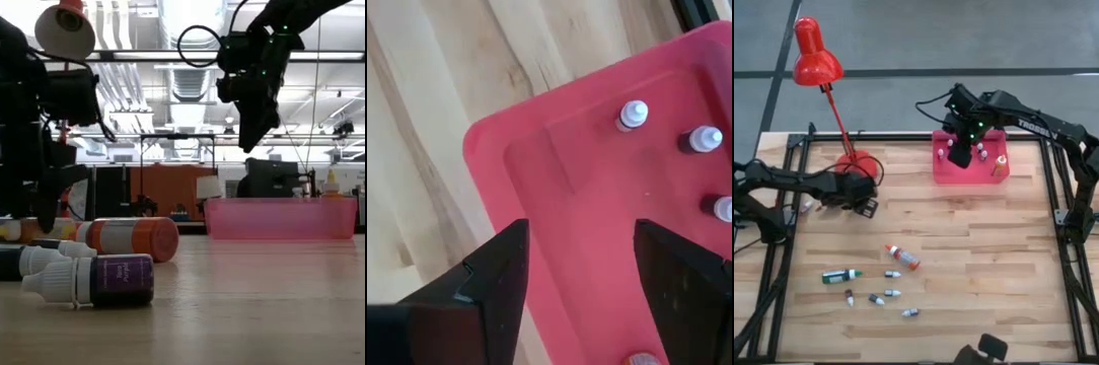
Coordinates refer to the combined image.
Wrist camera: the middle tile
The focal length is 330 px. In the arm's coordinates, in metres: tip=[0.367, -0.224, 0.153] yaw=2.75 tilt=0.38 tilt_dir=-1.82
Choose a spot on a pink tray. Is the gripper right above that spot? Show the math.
Pink tray: pixel (569, 193)
Spot straight below the gripper: (581, 207)
Offset right in the picture: about -0.010 m
Offset up in the picture: about 0.011 m
Picture right, in the arm's axes = (cos(yaw), sin(yaw)) = (cos(2.75), sin(2.75)) = (-0.924, 0.382)
Picture up, in the arm's axes = (-sin(yaw), cos(yaw)) = (-0.382, -0.924)
Move = offset right * picture right + offset up * picture up = -0.010 * (-0.924, 0.382) + 0.011 * (-0.382, -0.924) = (0.005, -0.014) m
Target = tip + move = (0.367, -0.224) + (0.005, -0.014) = (0.372, -0.238) m
Length of the move = sqrt(0.005^2 + (-0.014)^2) = 0.015 m
Lined up (within 0.02 m)? 0.015 < 0.02, so yes
